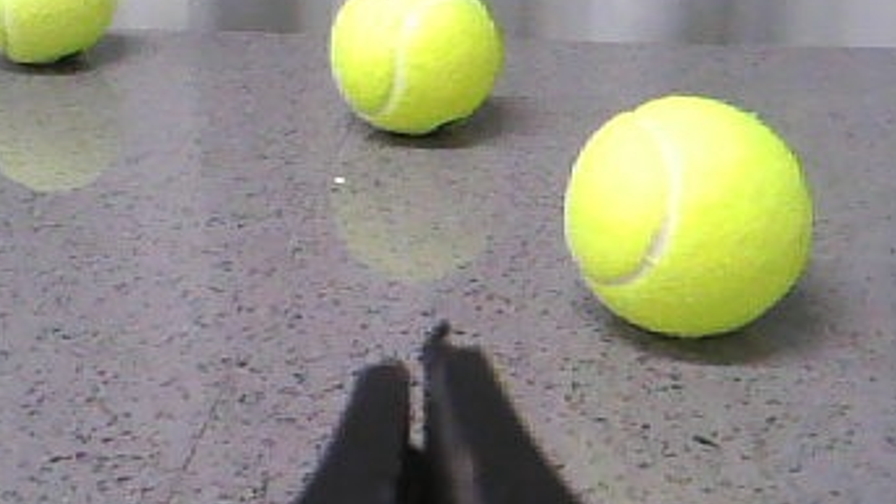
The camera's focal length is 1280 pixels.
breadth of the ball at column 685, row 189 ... 7 centimetres
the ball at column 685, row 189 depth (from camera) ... 33 centimetres
